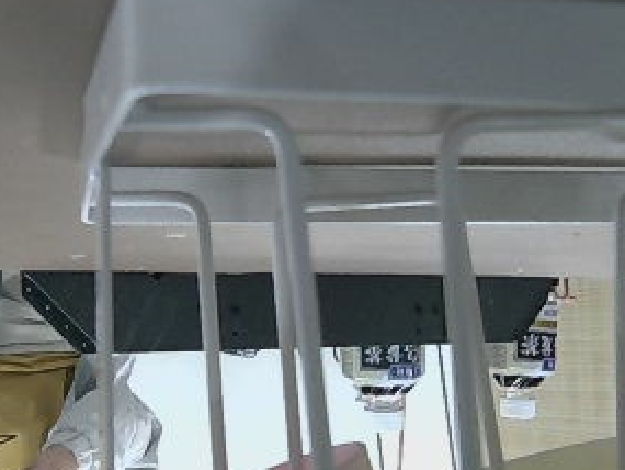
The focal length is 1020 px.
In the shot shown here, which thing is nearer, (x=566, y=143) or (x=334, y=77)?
(x=334, y=77)

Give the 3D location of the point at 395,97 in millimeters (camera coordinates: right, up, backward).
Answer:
(10, 17, -125)

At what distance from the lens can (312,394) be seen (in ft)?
0.474

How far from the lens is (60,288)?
0.572 m

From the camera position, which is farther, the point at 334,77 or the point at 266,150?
the point at 266,150

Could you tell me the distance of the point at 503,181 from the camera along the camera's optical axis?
10.54 inches

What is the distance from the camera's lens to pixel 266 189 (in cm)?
25.2

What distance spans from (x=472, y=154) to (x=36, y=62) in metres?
0.120

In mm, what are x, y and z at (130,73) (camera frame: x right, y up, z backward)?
(-21, 19, -119)

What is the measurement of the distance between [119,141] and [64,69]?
56mm

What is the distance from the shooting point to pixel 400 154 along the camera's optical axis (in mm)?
244

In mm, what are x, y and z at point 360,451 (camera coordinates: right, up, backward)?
(10, -47, -219)

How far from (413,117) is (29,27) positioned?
88 millimetres

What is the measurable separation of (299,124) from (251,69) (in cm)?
8.8

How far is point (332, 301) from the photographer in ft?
2.170

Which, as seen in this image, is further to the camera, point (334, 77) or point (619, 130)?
point (619, 130)

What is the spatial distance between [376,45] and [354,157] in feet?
0.396

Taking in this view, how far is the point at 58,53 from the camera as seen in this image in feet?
0.502

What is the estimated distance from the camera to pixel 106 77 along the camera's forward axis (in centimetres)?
14.2

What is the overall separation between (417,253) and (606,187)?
0.250 m

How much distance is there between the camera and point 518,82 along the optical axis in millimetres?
129
